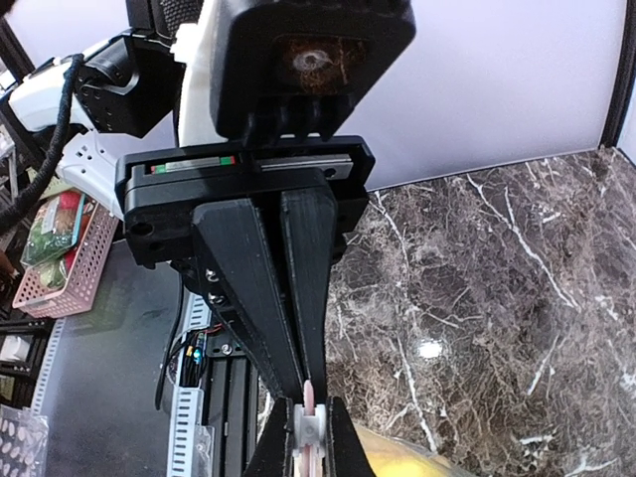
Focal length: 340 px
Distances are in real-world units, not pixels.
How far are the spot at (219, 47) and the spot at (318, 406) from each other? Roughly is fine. 92 millimeters.
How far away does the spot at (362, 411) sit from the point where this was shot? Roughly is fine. 349 millimeters.
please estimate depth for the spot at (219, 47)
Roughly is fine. 54 millimeters.
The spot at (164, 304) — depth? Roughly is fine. 528 millimeters.
